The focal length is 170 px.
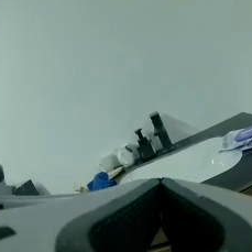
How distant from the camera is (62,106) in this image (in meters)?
0.861

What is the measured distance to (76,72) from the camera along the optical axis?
0.813m

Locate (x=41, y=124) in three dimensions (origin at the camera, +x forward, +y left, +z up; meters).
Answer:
(0.911, 0.470, -0.003)

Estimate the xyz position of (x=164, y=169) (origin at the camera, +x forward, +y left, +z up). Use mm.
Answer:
(691, -158, -190)

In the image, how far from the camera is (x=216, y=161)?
43.9 cm

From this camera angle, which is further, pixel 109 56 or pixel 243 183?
pixel 109 56

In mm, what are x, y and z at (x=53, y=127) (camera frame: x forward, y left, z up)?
(893, 390, -12)

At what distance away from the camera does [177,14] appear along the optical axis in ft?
2.155

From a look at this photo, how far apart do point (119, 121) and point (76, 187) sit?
13.74 inches

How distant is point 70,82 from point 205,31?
714mm

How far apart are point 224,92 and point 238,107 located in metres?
0.105

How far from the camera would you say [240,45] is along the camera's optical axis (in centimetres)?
61.9

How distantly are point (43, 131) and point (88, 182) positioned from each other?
0.365m

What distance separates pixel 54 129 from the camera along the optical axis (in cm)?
89.3

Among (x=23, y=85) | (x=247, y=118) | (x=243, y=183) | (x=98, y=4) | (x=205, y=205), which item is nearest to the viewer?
(x=205, y=205)

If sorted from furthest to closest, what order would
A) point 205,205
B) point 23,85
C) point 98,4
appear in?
point 23,85, point 98,4, point 205,205

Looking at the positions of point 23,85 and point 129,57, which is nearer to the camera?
point 129,57

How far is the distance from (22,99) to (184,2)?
3.352 feet

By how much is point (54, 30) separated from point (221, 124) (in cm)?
98.6

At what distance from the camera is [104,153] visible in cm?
85.1

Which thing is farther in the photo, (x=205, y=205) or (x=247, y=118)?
(x=247, y=118)

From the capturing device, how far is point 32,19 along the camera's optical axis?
813 millimetres

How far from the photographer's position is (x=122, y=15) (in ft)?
2.341
